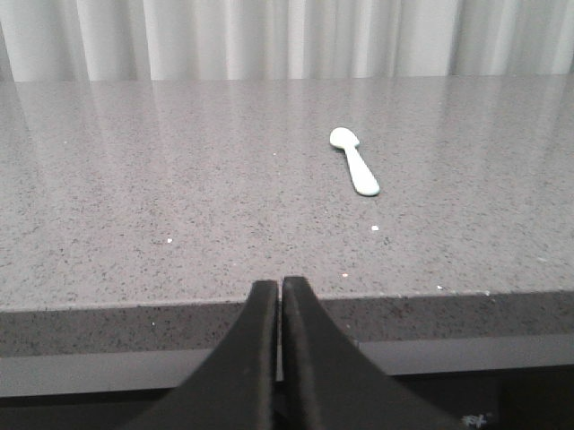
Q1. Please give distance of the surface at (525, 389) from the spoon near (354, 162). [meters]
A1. In the real scene, the surface at (525, 389) and the spoon near (354, 162) are separated by 0.239 meters, point to point.

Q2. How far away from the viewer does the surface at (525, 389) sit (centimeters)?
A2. The estimated depth of the surface at (525, 389) from the camera is 34.6 centimeters.

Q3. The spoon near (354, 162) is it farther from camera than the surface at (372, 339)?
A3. Yes

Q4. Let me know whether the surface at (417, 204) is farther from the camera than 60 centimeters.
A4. No

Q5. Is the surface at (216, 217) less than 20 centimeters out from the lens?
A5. No

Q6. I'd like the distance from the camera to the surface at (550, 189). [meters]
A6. In this image, the depth of the surface at (550, 189) is roughly 0.413 meters.

